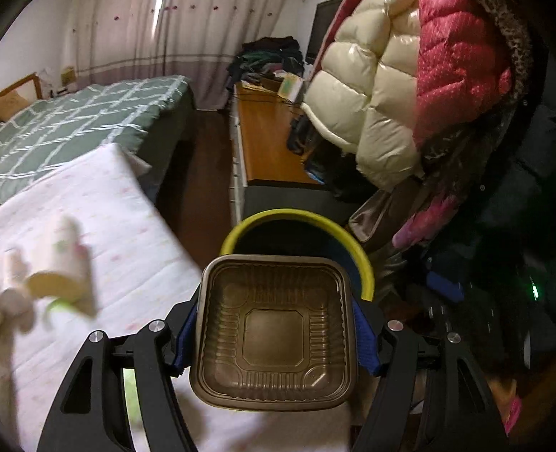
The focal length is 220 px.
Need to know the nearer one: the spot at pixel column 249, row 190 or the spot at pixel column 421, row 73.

The spot at pixel column 421, row 73.

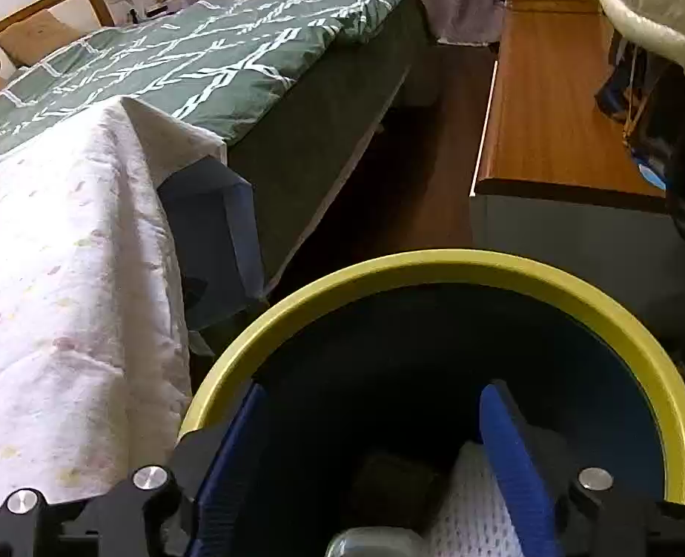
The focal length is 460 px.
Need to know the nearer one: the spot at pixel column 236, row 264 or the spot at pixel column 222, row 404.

The spot at pixel column 222, row 404.

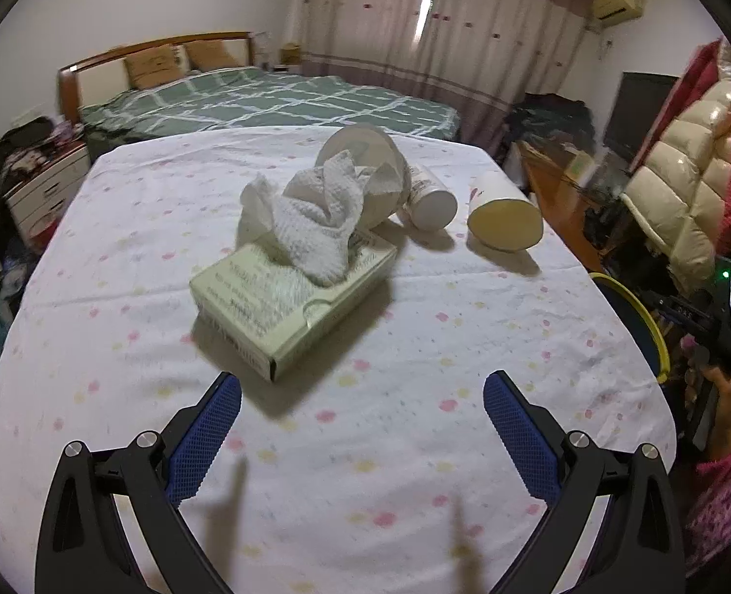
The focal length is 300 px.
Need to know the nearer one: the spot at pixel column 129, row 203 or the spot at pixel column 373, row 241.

The spot at pixel column 373, row 241.

